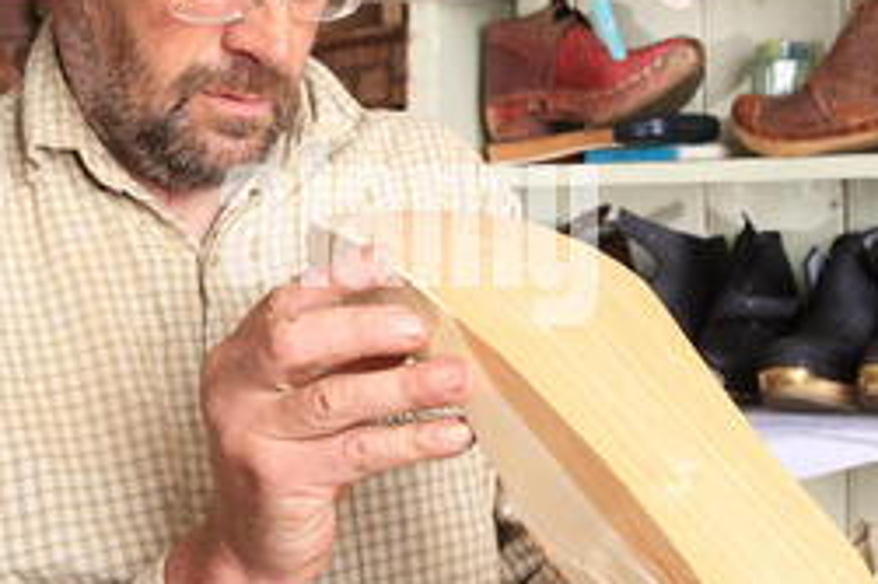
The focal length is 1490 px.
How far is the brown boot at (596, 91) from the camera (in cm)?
126.4
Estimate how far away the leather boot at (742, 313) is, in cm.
116.0
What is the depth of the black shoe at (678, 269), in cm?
111.5
